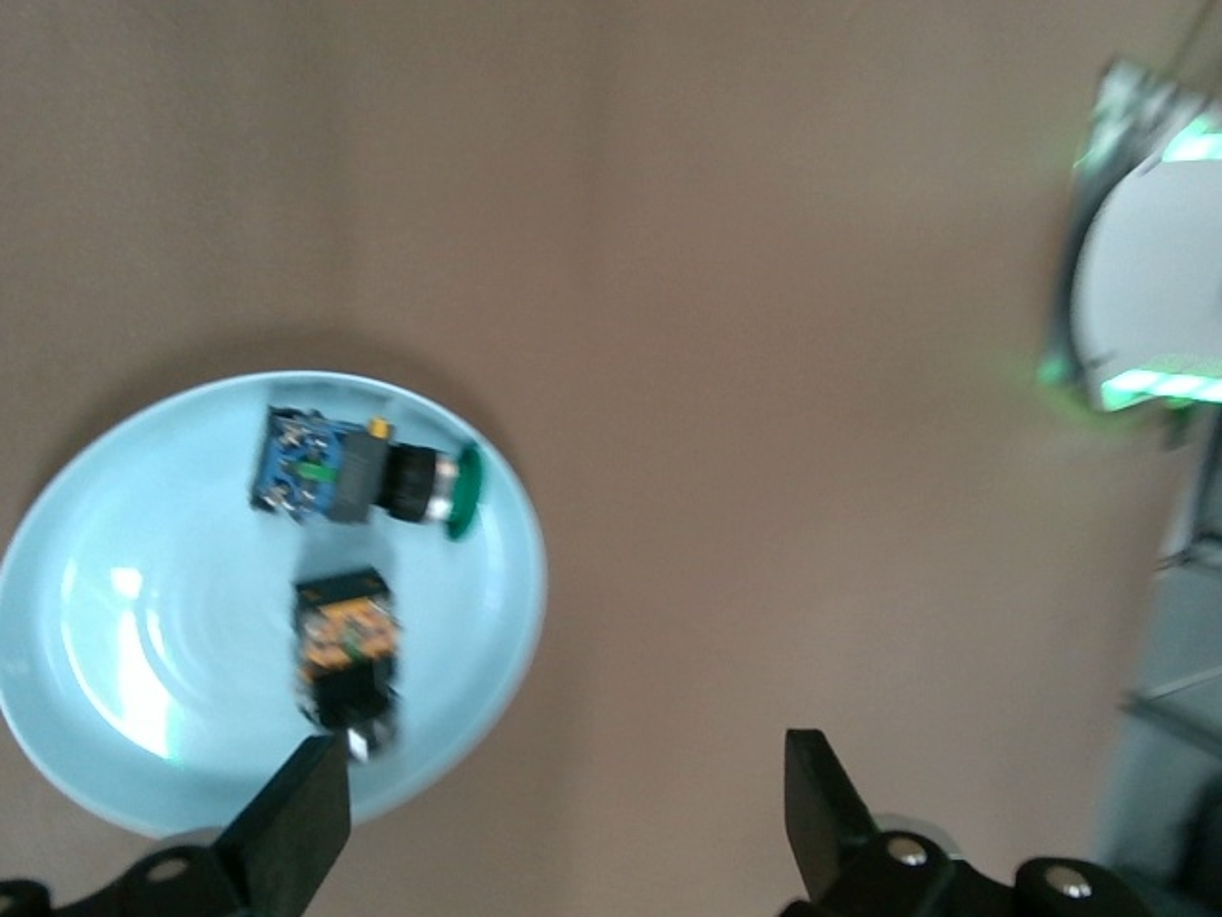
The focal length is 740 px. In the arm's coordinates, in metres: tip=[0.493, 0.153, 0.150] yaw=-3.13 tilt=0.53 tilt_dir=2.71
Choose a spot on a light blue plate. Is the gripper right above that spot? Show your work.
Light blue plate: pixel (146, 583)
Going straight down, the gripper lands at: (405, 516)
Offset right in the picture ≈ -0.093 m
Offset up in the picture ≈ -0.007 m
Picture right, in the arm's axes = (cos(yaw), sin(yaw)) = (cos(-3.13), sin(-3.13)) = (-1.000, -0.012)
Picture up, in the arm's axes = (-sin(yaw), cos(yaw)) = (0.012, -1.000)
Move = offset right × picture right + offset up × picture up = -0.093 × (-1.000, -0.012) + (-0.007) × (0.012, -1.000) = (0.093, 0.008) m
New position = tip + move = (0.493, 0.153) + (0.093, 0.008) = (0.586, 0.161) m
Distance to move = √(0.093² + 0.008²) = 0.093 m
Lined up (within 0.02 m)? 0.093 ≥ 0.02, so no
